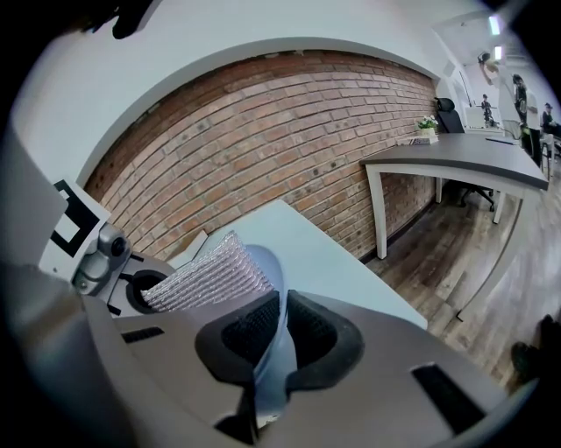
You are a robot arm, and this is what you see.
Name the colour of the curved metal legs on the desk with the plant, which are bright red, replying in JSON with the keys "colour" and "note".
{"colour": "white", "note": "The desk's legs are white, not bright red."}
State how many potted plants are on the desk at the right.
One
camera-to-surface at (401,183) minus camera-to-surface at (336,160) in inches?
6.3 inches
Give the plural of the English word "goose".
Geese
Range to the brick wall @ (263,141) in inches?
20.7 inches
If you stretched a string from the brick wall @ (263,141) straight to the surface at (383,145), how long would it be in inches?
29.7 inches
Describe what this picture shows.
A fisheye view from a gripper shows its dark jaws in front of a pale tabletop with a silvery textured item on it, with bricks behind and a desk, an office chair and a wood-look floor to the right.
